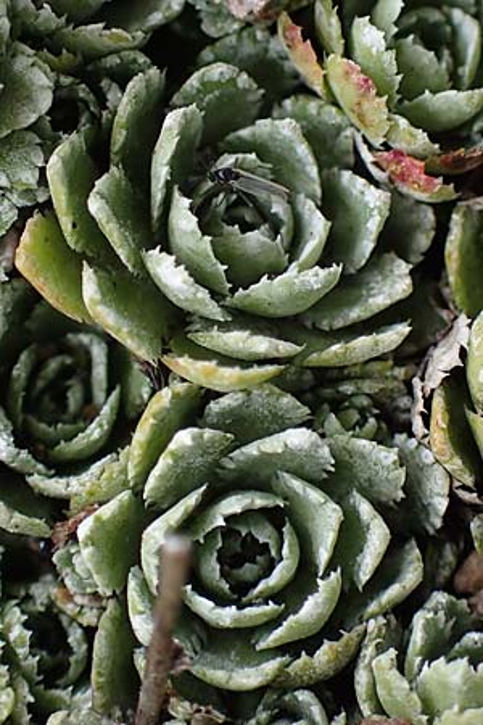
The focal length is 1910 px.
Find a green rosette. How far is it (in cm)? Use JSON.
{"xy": [226, 236], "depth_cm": 12.5}
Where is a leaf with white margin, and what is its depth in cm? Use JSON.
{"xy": [74, 195], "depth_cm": 12.4}
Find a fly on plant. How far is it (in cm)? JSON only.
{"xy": [247, 182], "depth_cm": 12.8}
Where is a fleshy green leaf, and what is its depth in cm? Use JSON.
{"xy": [52, 266], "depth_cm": 12.4}
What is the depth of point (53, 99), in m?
0.129
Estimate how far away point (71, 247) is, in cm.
12.4
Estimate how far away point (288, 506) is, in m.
0.125
